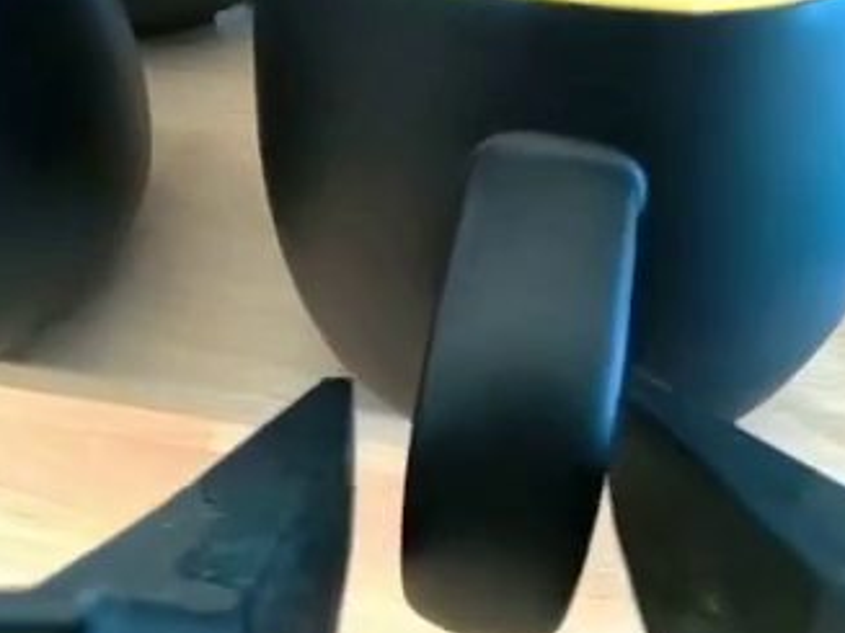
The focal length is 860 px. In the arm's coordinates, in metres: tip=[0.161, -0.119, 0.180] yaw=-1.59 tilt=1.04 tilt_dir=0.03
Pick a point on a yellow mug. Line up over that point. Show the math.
Yellow mug: at (613, 37)
Spot straight below the gripper: (486, 413)
Error right in the image ≈ 0.016 m
Error up in the image ≈ 0.022 m
Image right, in the arm's axes = (cos(yaw), sin(yaw)) = (cos(-1.59), sin(-1.59)) = (-0.019, -1.000)
Image up, in the arm's axes = (-sin(yaw), cos(yaw)) = (1.000, -0.019)
Move = error right × image right + error up × image up = 0.016 × (-0.019, -1.000) + 0.022 × (1.000, -0.019) = (0.022, -0.016) m
New position = tip + move = (0.161, -0.119) + (0.022, -0.016) = (0.183, -0.135) m
Length of the move = √(0.022² + (-0.016)²) = 0.027 m
Lined up already (within 0.02 m)? 0.027 ≥ 0.02, so no
